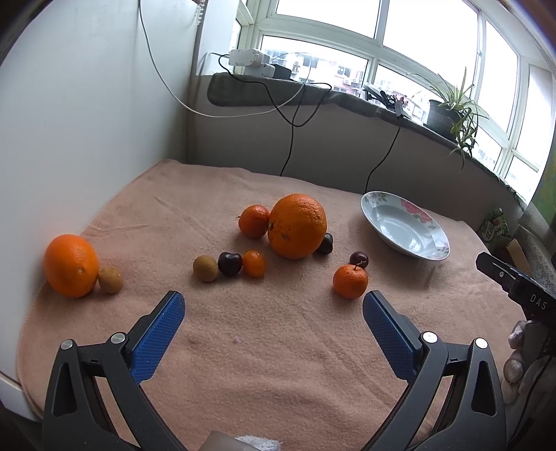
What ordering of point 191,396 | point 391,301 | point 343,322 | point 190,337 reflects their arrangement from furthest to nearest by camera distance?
point 391,301
point 343,322
point 190,337
point 191,396

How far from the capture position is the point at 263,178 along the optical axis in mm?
386

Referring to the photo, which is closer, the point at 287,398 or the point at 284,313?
the point at 287,398

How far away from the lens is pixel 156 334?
0.238 feet

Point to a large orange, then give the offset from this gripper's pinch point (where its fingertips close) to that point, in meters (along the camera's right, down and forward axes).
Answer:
[297,226], offset (0.024, -0.039, 0.081)

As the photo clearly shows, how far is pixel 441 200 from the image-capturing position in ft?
1.83

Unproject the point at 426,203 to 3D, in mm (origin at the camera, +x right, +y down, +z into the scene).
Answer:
(501, -90, 568)

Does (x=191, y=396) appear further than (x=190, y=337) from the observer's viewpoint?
No

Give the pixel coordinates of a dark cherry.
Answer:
(325, 244)

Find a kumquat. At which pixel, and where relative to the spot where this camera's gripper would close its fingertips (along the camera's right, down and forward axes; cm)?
(254, 264), offset (-2.0, -0.1, 8.2)

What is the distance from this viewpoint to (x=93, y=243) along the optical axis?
0.20 metres

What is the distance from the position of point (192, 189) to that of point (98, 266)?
193 mm

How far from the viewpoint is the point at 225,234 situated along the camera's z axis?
10.10 inches

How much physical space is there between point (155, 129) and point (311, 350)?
1.422 feet

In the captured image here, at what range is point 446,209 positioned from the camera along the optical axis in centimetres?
57.8

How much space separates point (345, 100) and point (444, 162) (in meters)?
0.38

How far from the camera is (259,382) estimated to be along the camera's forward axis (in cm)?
13.0

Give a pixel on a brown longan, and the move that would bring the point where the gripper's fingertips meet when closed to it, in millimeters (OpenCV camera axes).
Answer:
(206,268), offset (-64, 1, 63)

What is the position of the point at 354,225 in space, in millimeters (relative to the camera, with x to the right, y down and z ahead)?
(126, -8, 319)

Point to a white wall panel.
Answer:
(76,121)

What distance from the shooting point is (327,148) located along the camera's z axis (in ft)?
1.61

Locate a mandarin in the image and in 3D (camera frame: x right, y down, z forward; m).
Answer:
(254, 221), at (-0.023, -0.010, 0.245)

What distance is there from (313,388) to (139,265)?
0.670 feet
